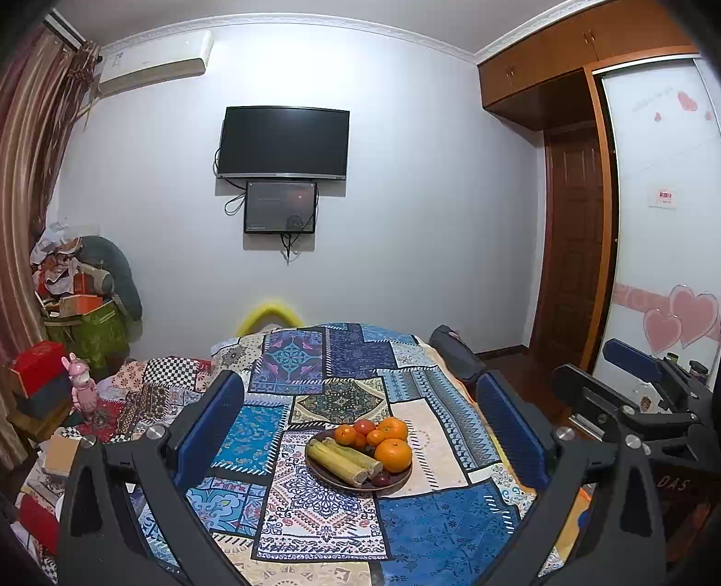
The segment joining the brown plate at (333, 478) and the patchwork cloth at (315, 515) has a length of 0.08 m.
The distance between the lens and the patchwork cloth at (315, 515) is 0.31 m.
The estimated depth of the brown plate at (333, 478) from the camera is 0.38 m.
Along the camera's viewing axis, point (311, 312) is 1.68 m out.
